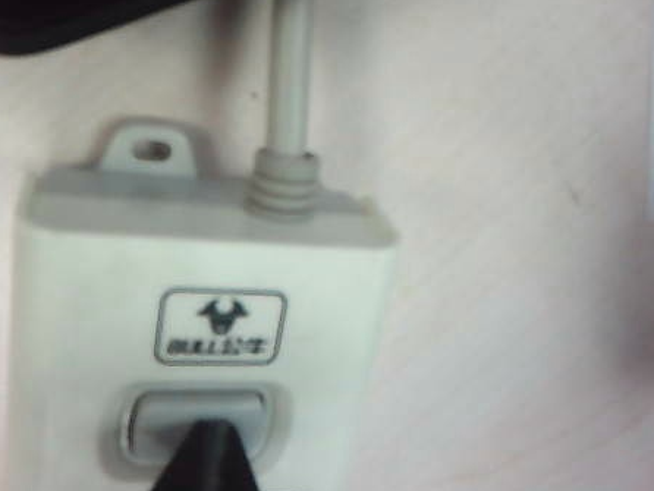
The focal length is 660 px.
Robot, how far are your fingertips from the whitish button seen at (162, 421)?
Measured at the fingertips, my distance to the whitish button seen at (162, 421) is 0.010 meters.
